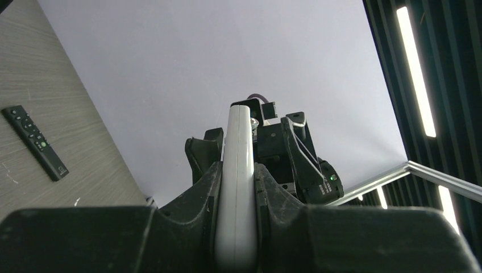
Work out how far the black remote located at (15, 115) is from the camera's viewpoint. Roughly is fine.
Approximately 43 cm
